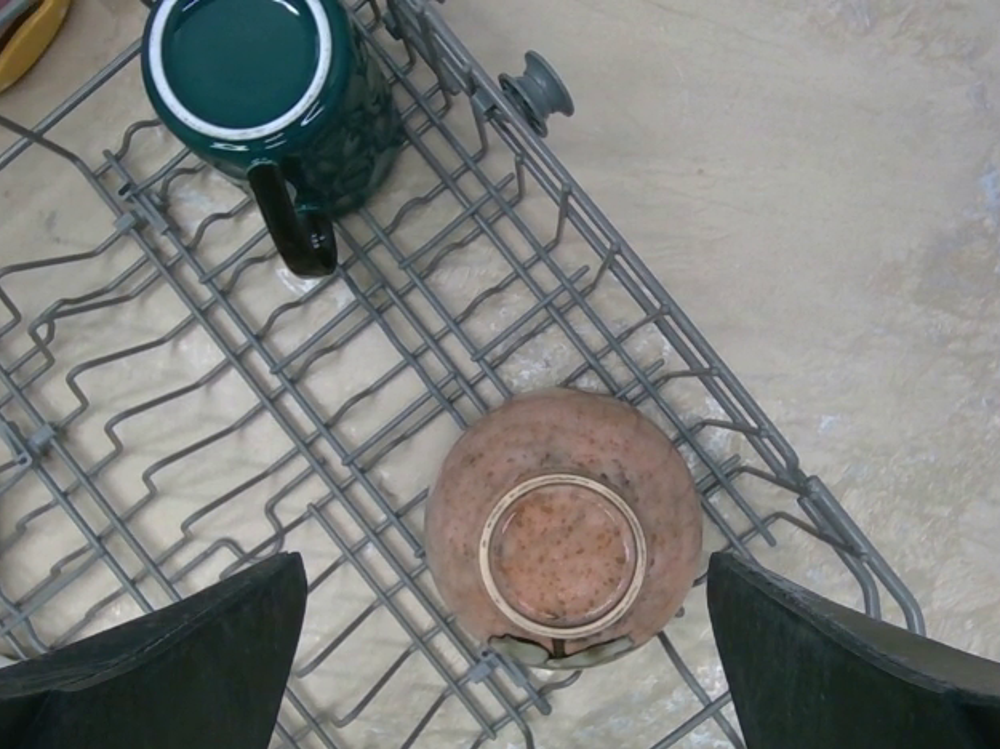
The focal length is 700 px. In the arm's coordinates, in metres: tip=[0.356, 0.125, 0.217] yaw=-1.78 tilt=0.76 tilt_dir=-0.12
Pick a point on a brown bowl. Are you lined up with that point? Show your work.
Brown bowl: pixel (565, 500)
Where the gripper would land if lowered vertically: (530, 492)
Offset right in the image ≈ 0.014 m
Offset up in the image ≈ -0.003 m
Image right, in the arm's axes = (cos(yaw), sin(yaw)) = (cos(-1.78), sin(-1.78)) = (-0.208, -0.978)
Image up, in the arm's axes = (-sin(yaw), cos(yaw)) = (0.978, -0.208)
Move = offset right * image right + offset up * image up = 0.014 * (-0.208, -0.978) + (-0.003) * (0.978, -0.208) = (-0.006, -0.013) m
Target = tip + move = (0.356, 0.125) + (-0.006, -0.013) = (0.350, 0.112) m
Distance to move = sqrt((-0.006)^2 + (-0.013)^2) = 0.014 m
Lined up (within 0.02 m)? 0.014 < 0.02, so yes
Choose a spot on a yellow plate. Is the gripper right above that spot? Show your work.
Yellow plate: pixel (5, 64)
Where the gripper would land if lowered vertically: (530, 492)
Offset right in the image ≈ -0.266 m
Offset up in the image ≈ 0.206 m
Image right, in the arm's axes = (cos(yaw), sin(yaw)) = (cos(-1.78), sin(-1.78)) = (-0.208, -0.978)
Image up, in the arm's axes = (-sin(yaw), cos(yaw)) = (0.978, -0.208)
Move = offset right * image right + offset up * image up = -0.266 * (-0.208, -0.978) + 0.206 * (0.978, -0.208) = (0.257, 0.217) m
Target = tip + move = (0.356, 0.125) + (0.257, 0.217) = (0.613, 0.342) m
Distance to move = sqrt(0.257^2 + 0.217^2) = 0.336 m
Lined up (within 0.02 m)? 0.336 >= 0.02, so no
